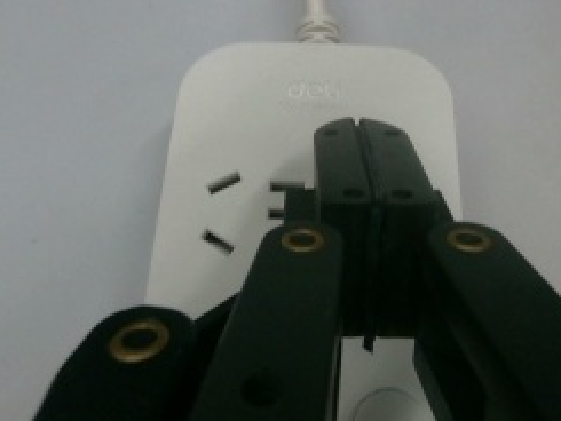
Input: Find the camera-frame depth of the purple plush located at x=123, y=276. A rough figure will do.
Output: no purple plush in this image
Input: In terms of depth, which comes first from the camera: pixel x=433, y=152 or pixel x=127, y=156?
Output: pixel x=433, y=152
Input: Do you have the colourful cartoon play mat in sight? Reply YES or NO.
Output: NO
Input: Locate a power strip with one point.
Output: x=296, y=108
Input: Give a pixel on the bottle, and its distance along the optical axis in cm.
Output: no bottle in this image
